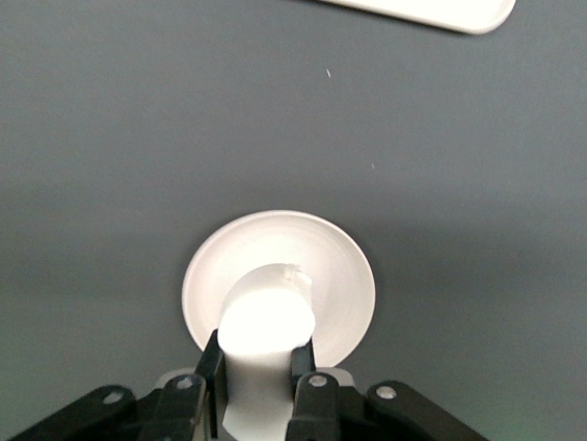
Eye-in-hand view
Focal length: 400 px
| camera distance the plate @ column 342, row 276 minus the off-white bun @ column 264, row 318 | 11.2 inches. |
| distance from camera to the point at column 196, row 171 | 15.6 inches. |
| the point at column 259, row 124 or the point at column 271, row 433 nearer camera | The point at column 271, row 433. |
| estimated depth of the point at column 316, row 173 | 16.0 inches. |
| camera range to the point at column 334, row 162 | 15.9 inches. |
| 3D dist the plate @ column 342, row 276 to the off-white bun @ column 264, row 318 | 11.5 inches. |
